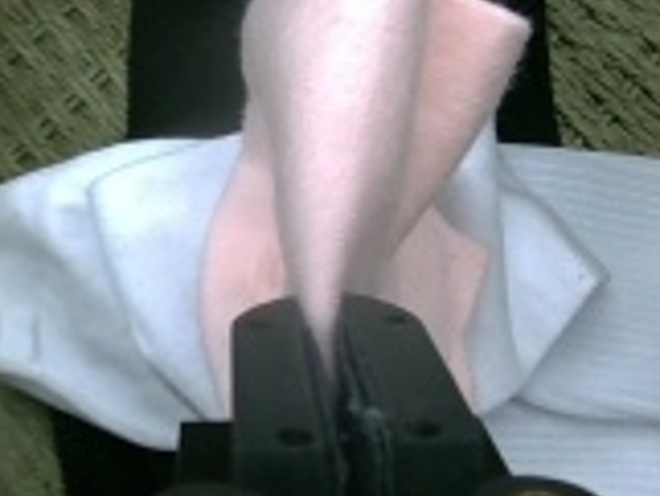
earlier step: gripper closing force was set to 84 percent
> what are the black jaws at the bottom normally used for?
gripping and picking things up
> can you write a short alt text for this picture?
a black gripper pinches a piece of soft pink fabric above some pale, whitish cloth.
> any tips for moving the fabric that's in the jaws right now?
keep a steady grip and lift it slowly so it doesn't slip out or drag the other pieces along.
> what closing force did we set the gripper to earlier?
it was set to 84 percent.
> Camera distance of the spot at column 596, row 338? [inches] Just the number.
8.7
> is the pink cloth at pixel column 338, row 137 further away than 9.1 inches from cam
(Y/N)
N
